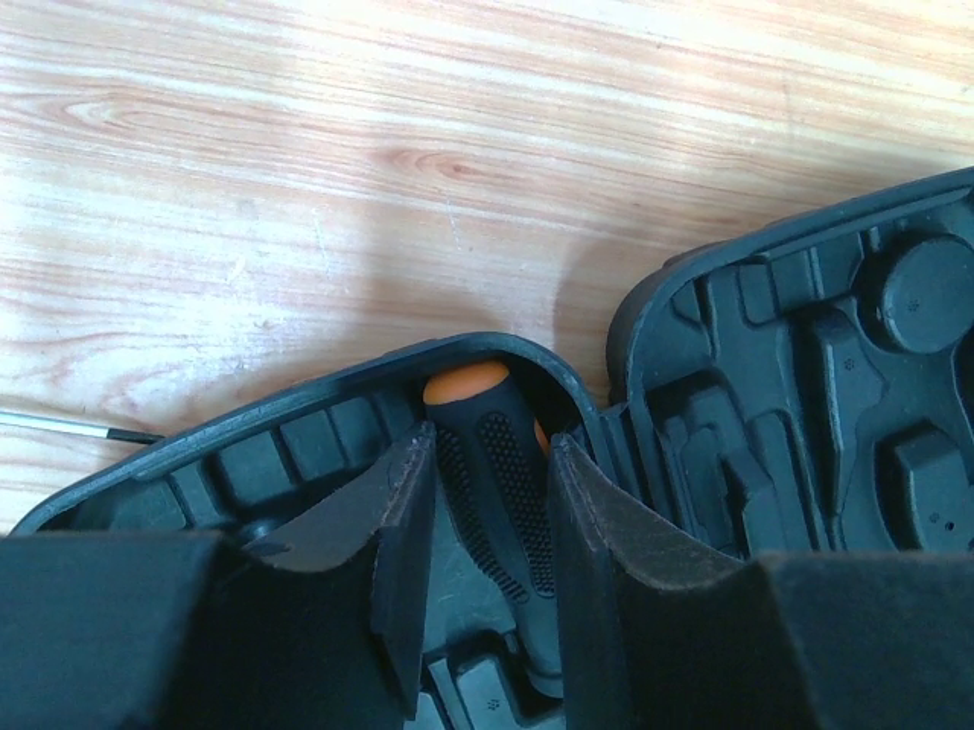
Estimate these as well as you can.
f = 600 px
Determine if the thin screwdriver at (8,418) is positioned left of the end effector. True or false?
true

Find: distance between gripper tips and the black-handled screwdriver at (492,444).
About 1.2 centimeters straight-line.

